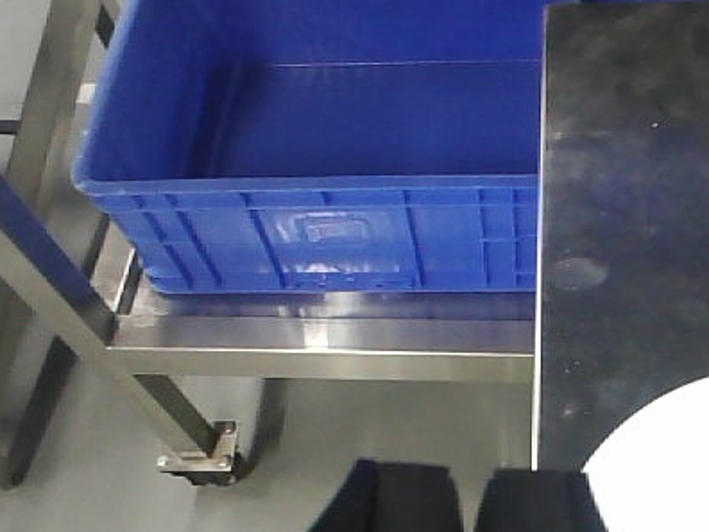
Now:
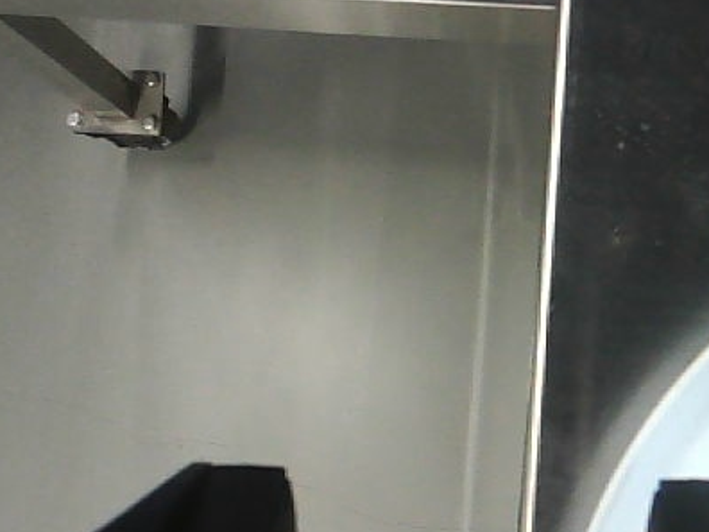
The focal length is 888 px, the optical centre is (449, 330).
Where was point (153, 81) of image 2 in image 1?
[230, 429]
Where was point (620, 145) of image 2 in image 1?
[567, 371]
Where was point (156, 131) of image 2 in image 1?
[228, 468]
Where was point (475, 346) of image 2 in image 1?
out of view
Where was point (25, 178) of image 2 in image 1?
[107, 515]
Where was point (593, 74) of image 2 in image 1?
[551, 341]
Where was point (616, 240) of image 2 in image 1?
[567, 411]
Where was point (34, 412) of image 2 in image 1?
out of view
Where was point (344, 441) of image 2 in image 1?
out of view
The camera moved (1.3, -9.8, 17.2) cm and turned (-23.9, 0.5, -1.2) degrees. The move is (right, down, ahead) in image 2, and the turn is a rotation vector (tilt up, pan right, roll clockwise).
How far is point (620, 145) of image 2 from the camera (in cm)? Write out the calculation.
Match in image 1: (567, 371)
Lens distortion: small
With the camera's turn undone = (567, 371) rotated by (23.9, -0.5, 1.2) degrees = (570, -13)
Shift in y = -13 − 145 = -158 px
Pixels from centre = -13 − 330 = -343 px
Depth = (focal length × move down − pixels from centre × move ahead) / shift = (888 × (-9.8) − (-343) × 17.2) / (-158) = (-8702.4 − (-5899.6)) / (-158) = -2802.8 / (-158) = 17.7 cm
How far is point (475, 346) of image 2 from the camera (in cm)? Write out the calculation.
Match in image 1: out of view, so can't triangulate
Depth by eye ≈ 98.3 cm
